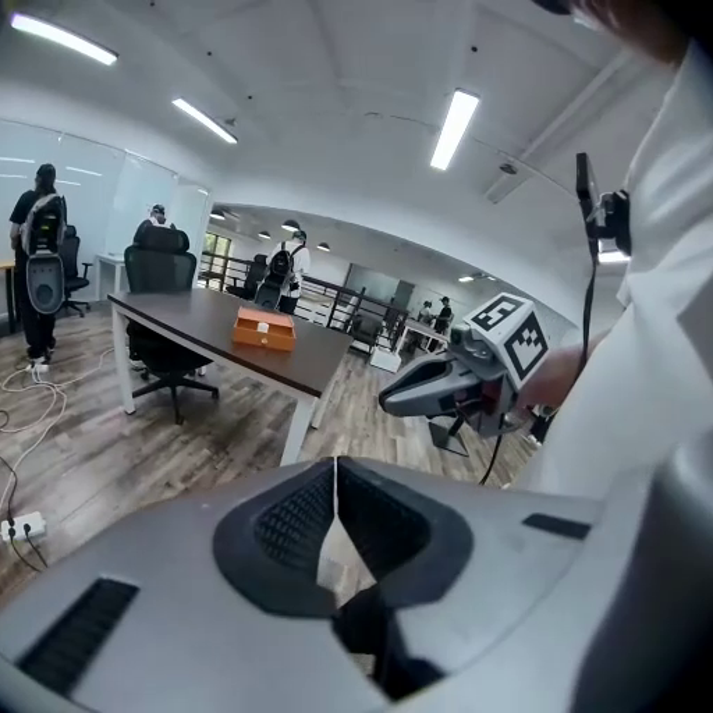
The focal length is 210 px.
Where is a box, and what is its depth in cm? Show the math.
Pixel: (280, 327)
Edges: (236, 324), (295, 334)
Size in pixels = sqrt((295 - 236)**2 + (334 - 324)**2) = 60 px
True size ~ 26.4 cm
Distance = focal length * true size / size in pixels = 210 * 26.4 / 60 = 92.4 cm
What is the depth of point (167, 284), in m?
1.193
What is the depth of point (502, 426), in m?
0.203
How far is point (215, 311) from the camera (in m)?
1.030
